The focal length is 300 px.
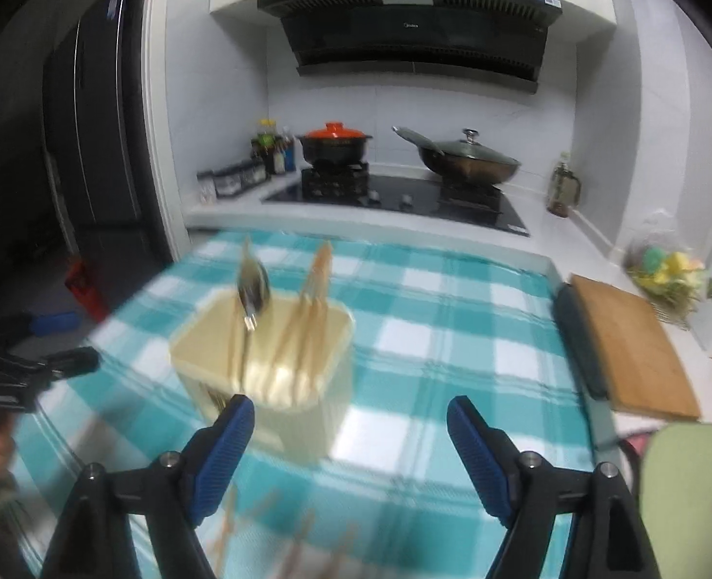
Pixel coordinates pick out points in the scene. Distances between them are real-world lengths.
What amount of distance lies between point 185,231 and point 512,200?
110.8 centimetres

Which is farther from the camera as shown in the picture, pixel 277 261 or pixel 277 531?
pixel 277 261

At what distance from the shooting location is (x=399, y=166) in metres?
1.11

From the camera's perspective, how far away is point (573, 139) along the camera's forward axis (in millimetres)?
792

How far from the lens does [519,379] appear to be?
1.165ft

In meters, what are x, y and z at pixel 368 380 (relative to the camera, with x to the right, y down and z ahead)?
(0.017, 0.114, 0.365)

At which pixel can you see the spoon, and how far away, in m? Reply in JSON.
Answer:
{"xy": [253, 283], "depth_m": 0.295}

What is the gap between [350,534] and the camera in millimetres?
205

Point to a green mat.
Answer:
[694, 504]

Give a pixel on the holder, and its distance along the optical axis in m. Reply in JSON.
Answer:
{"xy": [267, 354], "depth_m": 0.353}

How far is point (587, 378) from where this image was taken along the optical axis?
30.7 centimetres

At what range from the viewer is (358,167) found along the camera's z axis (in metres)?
0.93

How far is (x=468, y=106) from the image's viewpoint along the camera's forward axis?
90.5cm

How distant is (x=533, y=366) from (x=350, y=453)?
29.2 centimetres

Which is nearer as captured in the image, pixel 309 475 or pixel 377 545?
pixel 377 545

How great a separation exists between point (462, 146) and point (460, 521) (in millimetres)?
848

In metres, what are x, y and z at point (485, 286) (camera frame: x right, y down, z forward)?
(0.255, -0.009, 0.551)

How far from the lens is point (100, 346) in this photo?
0.39 m

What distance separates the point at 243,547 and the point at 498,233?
29.54 inches
